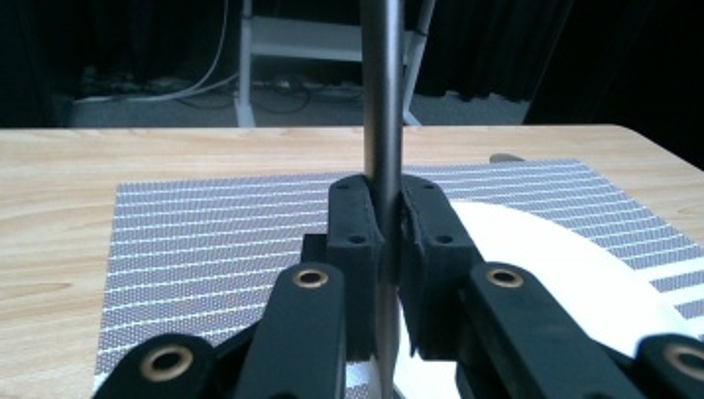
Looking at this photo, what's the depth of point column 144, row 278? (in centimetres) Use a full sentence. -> Point column 144, row 278 has a depth from the camera of 24.2 cm.
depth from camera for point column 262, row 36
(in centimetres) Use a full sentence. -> The camera is separated from point column 262, row 36 by 160.9 cm.
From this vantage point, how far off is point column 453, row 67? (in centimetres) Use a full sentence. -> From the lens, point column 453, row 67 is about 224.1 cm away.
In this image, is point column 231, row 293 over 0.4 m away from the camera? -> No
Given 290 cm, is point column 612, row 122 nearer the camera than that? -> Yes
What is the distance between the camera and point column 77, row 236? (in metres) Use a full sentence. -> The camera is separated from point column 77, row 236 by 0.258 m.
